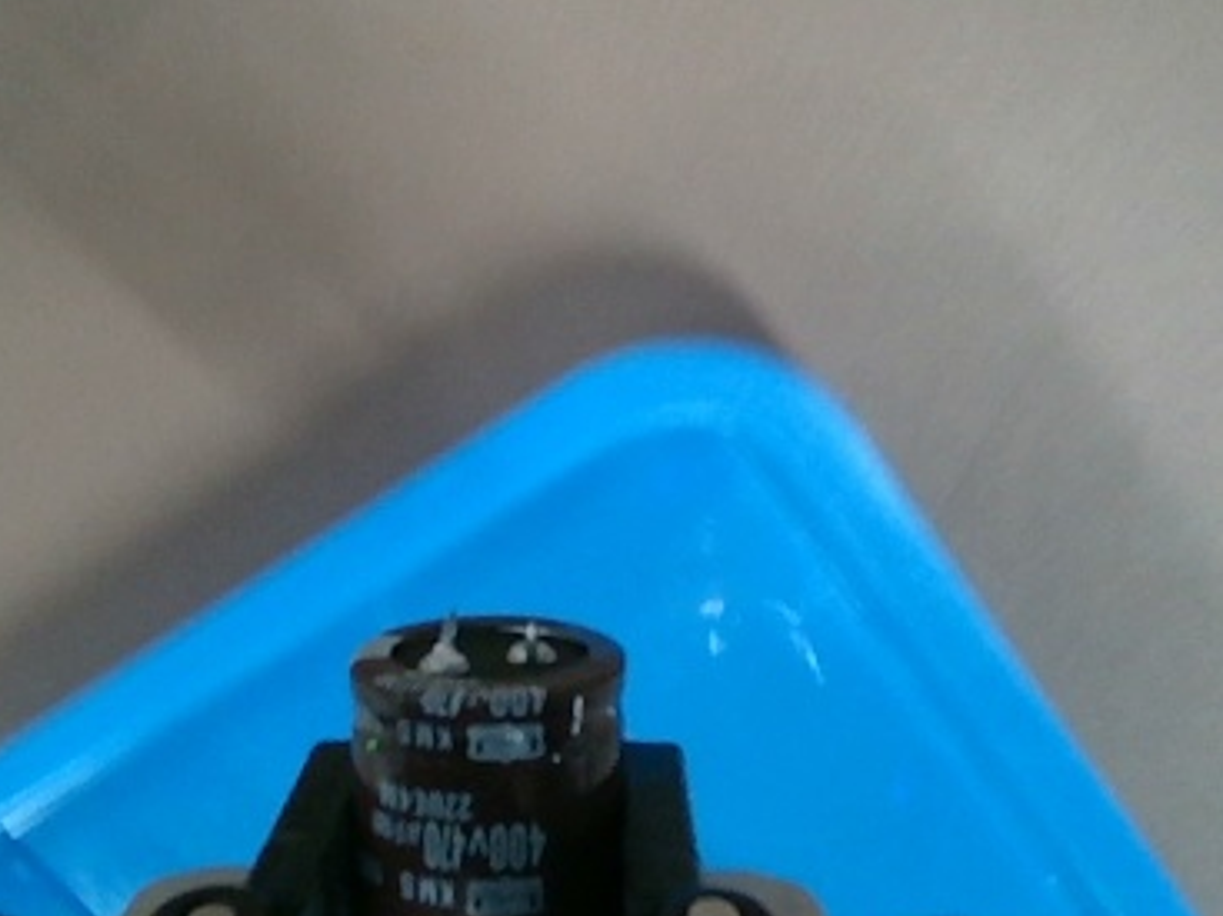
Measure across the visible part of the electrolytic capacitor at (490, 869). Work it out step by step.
Real span ≈ 2.7 cm
Endpoints: (361, 869), (621, 869)
Span in the image = 621 − 361 = 260 px
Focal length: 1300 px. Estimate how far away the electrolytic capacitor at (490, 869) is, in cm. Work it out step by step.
Distance from the camera = focal length × real span / span in the image = 1300 × 2.7 / 260 = 13.5 cm
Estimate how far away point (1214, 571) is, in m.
0.27
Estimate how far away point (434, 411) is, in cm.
25.7
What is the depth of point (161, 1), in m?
0.23
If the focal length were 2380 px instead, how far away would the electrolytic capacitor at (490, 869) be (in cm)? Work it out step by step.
Distance from the camera = focal length × real span / span in the image = 2380 × 2.7 / 260 = 24.7 cm
